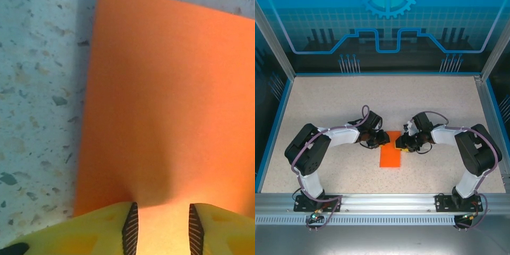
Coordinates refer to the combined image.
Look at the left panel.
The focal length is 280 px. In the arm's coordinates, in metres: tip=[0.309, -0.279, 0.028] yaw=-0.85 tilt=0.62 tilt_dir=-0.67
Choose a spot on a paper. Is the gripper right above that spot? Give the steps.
Paper: pixel (202, 101)
Spot straight below the gripper: (152, 203)
Offset right in the image ~ 0.020 m
Offset up in the image ~ 0.036 m
Image right, in the arm's axes = (cos(yaw), sin(yaw)) = (cos(-0.85), sin(-0.85)) = (0.660, -0.751)
Image up, in the arm's axes = (-sin(yaw), cos(yaw)) = (0.751, 0.660)
Move = offset right * image right + offset up * image up = 0.020 * (0.660, -0.751) + 0.036 * (0.751, 0.660) = (0.040, 0.009) m
New position = tip + move = (0.309, -0.279) + (0.040, 0.009) = (0.349, -0.270) m
Distance to move = sqrt(0.040**2 + 0.009**2) = 0.041 m
Lined up (within 0.02 m)? 0.041 >= 0.02, so no
